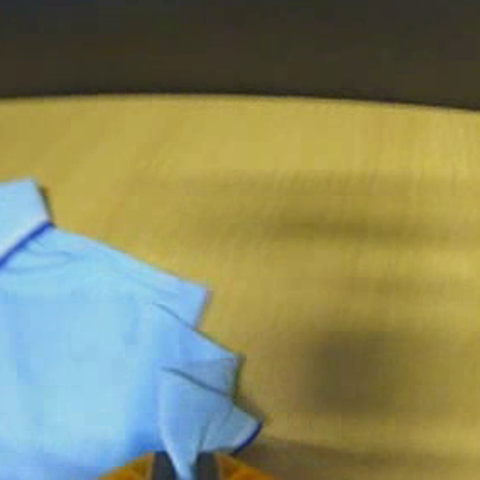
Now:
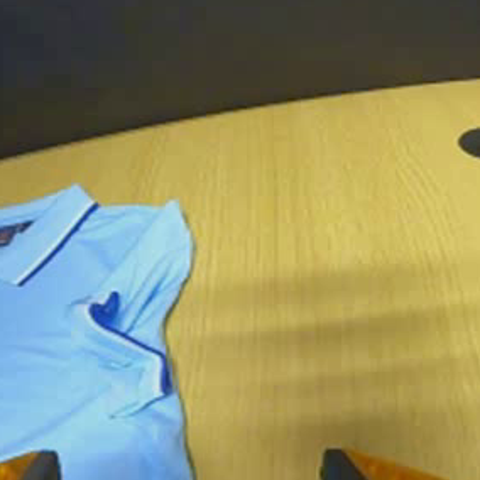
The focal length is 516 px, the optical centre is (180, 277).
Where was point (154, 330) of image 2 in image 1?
out of view
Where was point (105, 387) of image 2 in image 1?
out of view
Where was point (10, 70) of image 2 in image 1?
out of view
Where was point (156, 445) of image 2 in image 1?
out of view
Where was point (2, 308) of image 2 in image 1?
out of view
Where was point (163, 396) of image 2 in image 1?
out of view
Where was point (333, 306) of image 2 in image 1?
out of view
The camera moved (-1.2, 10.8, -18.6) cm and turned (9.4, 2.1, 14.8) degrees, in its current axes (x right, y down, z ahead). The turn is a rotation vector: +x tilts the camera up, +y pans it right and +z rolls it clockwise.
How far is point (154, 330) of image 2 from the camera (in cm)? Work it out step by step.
In image 1: out of view, so can't triangulate
Estimated depth ~ 32.9 cm
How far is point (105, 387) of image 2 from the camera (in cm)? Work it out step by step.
In image 1: out of view, so can't triangulate
Estimated depth ~ 30.8 cm
